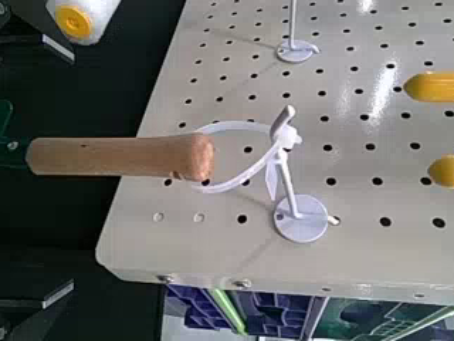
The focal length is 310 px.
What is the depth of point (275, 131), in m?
0.117
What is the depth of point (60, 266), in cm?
21.1
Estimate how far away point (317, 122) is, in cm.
23.7
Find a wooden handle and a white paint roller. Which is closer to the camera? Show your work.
Wooden handle: pixel (170, 157), depth ≈ 12.2 cm
White paint roller: pixel (82, 16), depth ≈ 23.0 cm
Comparison: 12.2 < 23.0
Closer to the camera: wooden handle
